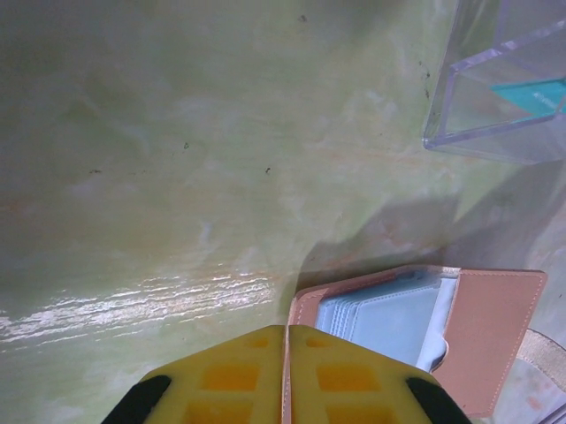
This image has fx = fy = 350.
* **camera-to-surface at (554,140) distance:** 8.5 inches
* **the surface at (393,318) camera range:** 6.2 inches
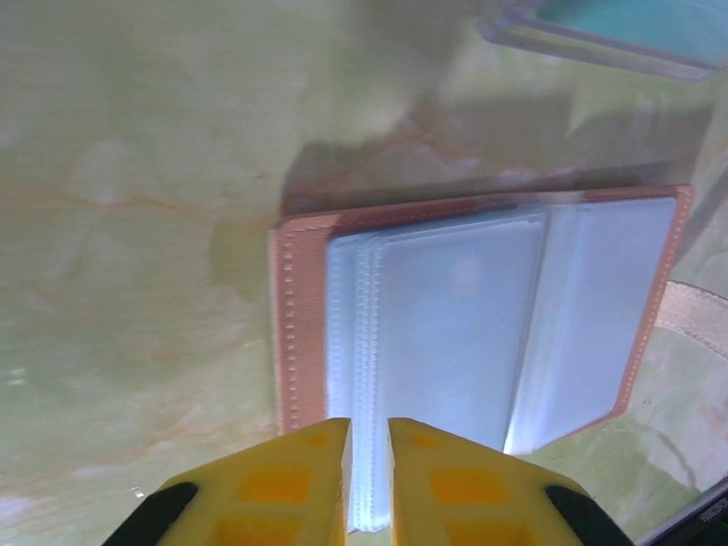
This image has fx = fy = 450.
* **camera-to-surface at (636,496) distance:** 11.2 inches
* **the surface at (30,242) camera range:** 3.1 inches
